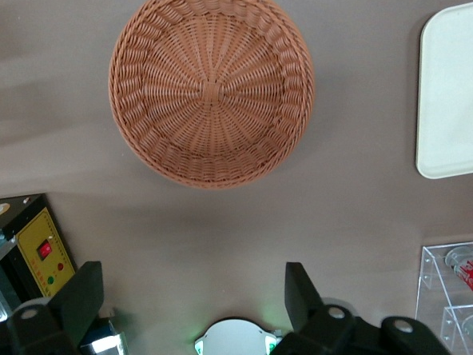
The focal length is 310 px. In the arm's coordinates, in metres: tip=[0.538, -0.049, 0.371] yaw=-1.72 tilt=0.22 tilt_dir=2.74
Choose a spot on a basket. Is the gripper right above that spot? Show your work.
Basket: pixel (211, 83)
Where the gripper would land: (222, 116)
Offset right in the image ≈ -0.017 m
Offset up in the image ≈ 0.052 m
Image right, in the arm's axes = (cos(yaw), sin(yaw)) = (cos(-1.72), sin(-1.72)) = (-0.149, -0.989)
Image up, in the arm's axes = (-sin(yaw), cos(yaw)) = (0.989, -0.149)
Move = offset right × image right + offset up × image up = -0.017 × (-0.149, -0.989) + 0.052 × (0.989, -0.149) = (0.054, 0.009) m
Goal = tip + move = (0.538, -0.049) + (0.054, 0.009) = (0.592, -0.040) m
Distance to move = √(0.054² + 0.009²) = 0.055 m
Lined up (within 0.02 m)? 0.055 ≥ 0.02, so no
